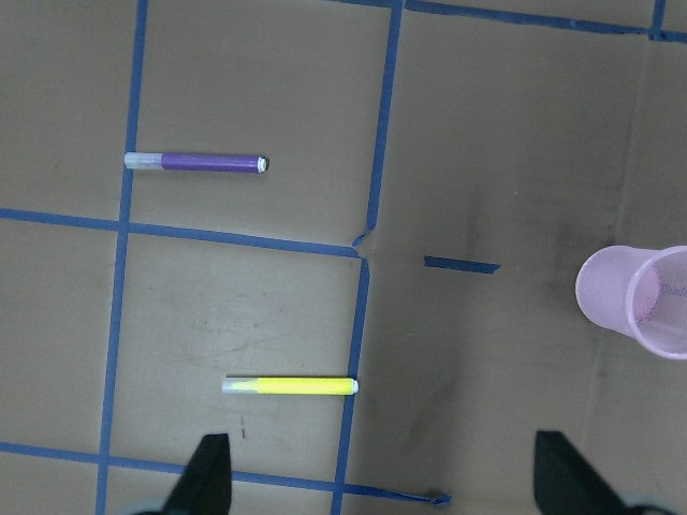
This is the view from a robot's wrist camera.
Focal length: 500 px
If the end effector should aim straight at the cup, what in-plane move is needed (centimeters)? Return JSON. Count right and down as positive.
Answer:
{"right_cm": 21.0, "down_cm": -1.0}
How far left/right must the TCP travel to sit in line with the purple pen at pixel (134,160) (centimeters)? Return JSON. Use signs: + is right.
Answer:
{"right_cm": -21.3}
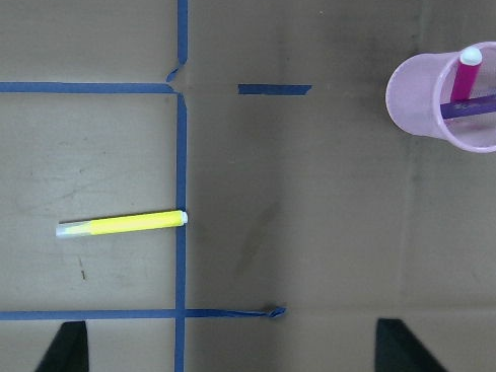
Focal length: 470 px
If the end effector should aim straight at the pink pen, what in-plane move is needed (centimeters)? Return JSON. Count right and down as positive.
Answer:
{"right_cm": 19.7, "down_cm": -11.2}
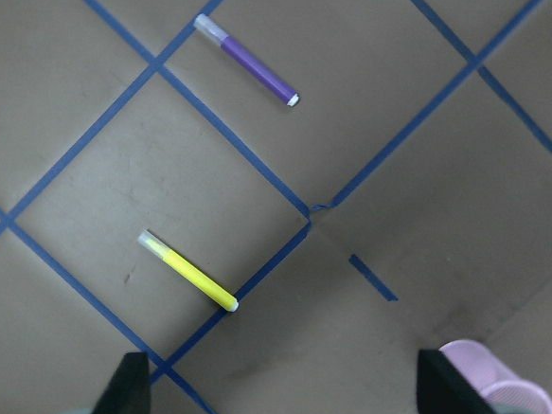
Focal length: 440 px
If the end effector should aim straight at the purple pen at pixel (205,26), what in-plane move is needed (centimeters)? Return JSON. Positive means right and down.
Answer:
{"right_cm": -5.9, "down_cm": -20.3}
